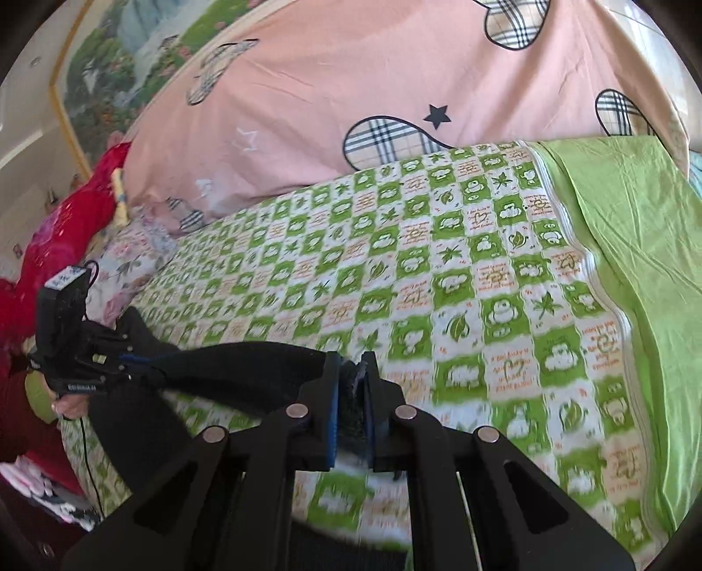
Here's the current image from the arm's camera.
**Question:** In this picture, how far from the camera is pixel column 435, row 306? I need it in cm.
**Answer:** Approximately 23.6 cm.

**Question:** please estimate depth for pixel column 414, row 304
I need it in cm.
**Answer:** Approximately 25.0 cm.

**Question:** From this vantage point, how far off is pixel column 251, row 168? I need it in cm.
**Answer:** Approximately 48.3 cm.

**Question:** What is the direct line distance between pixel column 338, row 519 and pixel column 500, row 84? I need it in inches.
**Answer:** Approximately 22.2 in.

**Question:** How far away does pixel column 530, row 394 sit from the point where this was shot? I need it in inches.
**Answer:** Approximately 5.6 in.

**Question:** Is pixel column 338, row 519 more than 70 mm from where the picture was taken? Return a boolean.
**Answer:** True

